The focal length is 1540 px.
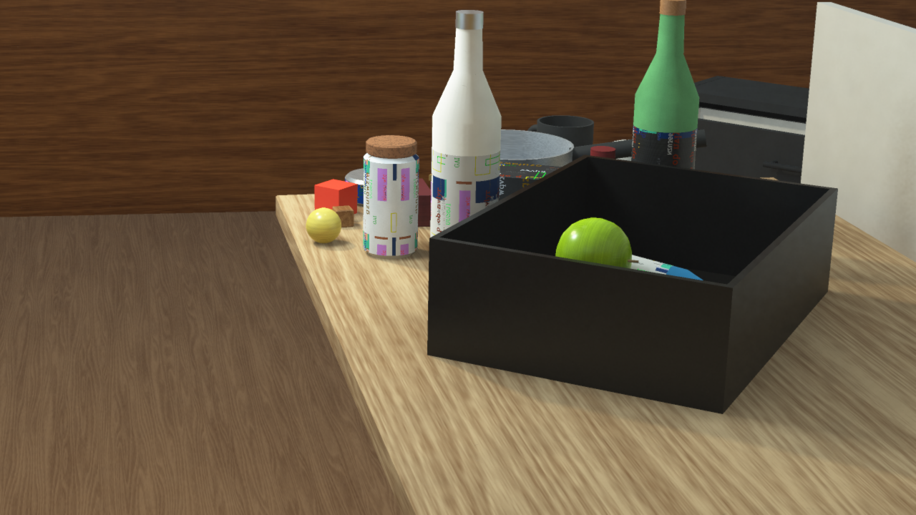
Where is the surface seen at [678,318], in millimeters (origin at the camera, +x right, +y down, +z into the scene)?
(198, 55, 1385)

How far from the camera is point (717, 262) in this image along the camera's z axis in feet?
5.824

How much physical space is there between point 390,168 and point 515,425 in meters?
0.503

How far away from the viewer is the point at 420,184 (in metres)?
1.985

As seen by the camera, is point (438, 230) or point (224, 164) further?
point (224, 164)

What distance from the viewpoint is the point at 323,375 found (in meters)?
3.485

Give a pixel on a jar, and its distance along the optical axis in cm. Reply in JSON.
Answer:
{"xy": [391, 197], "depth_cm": 178.3}

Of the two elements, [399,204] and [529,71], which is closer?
[399,204]

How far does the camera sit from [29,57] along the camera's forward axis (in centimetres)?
452.5

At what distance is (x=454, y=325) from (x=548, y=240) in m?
0.283

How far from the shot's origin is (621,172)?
1.799 m

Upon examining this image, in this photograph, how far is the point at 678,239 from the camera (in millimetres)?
1789

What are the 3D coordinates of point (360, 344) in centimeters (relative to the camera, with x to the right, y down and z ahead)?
(-9.7, 8.7, 153.9)

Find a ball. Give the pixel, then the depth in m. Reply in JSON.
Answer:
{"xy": [323, 225], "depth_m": 1.842}

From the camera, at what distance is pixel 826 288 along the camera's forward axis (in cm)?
172.6

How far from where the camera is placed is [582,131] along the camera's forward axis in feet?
6.701

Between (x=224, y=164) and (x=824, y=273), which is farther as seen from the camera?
(x=224, y=164)

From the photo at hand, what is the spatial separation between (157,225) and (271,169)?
15.47 inches

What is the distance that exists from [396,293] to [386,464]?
406mm
